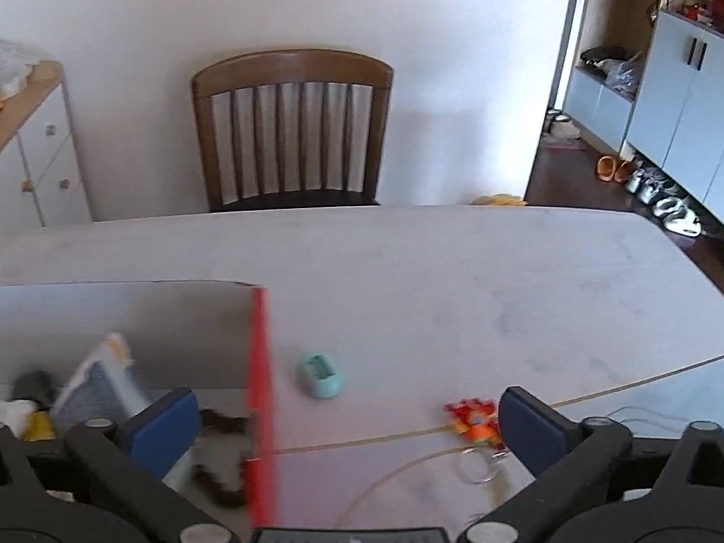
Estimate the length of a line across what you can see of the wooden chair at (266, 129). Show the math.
Actual span ≈ 43.5 cm
Edge pixels: (196, 132), (386, 124)
Span in pixels = √((386 − 196)² + (132 − 124)²) = 190 px
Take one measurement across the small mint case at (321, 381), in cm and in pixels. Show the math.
Actual span ≈ 3.9 cm
Edge pixels: (304, 357), (332, 397)
Span in pixels = √((332 − 304)² + (397 − 357)²) = 49 px
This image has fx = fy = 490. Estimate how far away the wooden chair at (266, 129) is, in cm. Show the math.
Distance from the camera = focal length × actual span / span in pixels = 490 × 43.5 / 190 = 112.2 cm
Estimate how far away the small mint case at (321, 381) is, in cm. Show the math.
Distance from the camera = focal length × actual span / span in pixels = 490 × 3.9 / 49 = 39.0 cm
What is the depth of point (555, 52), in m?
1.17
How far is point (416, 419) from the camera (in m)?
0.36
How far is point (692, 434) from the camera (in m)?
0.08
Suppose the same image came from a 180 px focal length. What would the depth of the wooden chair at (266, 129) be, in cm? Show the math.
Distance from the camera = focal length × actual span / span in pixels = 180 × 43.5 / 190 = 41.2 cm
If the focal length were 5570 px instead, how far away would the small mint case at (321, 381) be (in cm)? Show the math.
Distance from the camera = focal length × actual span / span in pixels = 5570 × 3.9 / 49 = 443.3 cm
